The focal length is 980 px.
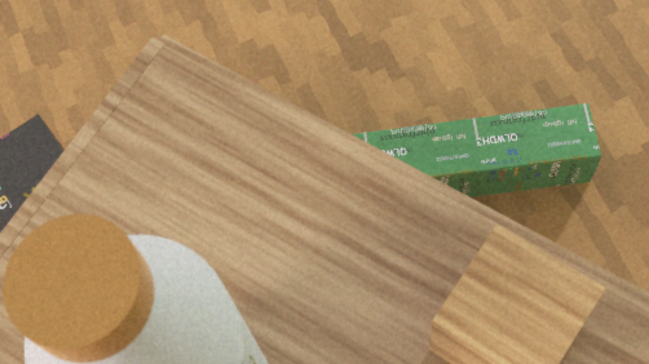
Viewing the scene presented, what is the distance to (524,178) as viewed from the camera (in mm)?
661

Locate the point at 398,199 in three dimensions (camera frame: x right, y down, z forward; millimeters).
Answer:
(28, 7, 375)

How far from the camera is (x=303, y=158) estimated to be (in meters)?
0.38

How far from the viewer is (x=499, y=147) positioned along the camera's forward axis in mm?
647

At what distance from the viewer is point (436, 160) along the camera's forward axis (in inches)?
25.47

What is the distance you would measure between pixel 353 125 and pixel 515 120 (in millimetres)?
119

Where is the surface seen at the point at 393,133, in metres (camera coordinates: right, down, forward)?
(0.046, -0.032, 0.657)

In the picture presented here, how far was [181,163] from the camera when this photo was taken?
15.26 inches

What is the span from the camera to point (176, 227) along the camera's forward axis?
0.38 m

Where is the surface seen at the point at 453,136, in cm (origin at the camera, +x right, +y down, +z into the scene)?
(8.5, -3.0, 65.3)

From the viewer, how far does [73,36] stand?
29.87 inches

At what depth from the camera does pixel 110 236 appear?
20.9 centimetres

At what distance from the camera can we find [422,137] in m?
0.65

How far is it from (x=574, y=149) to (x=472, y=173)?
0.221ft
